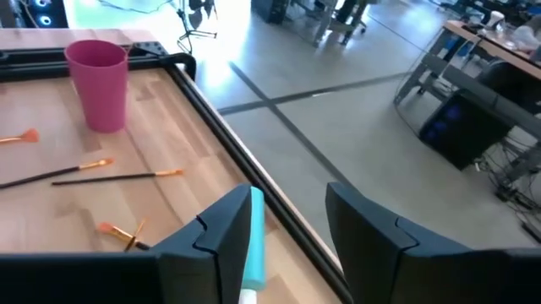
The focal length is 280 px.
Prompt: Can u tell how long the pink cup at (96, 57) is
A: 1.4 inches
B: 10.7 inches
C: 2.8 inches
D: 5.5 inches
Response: D

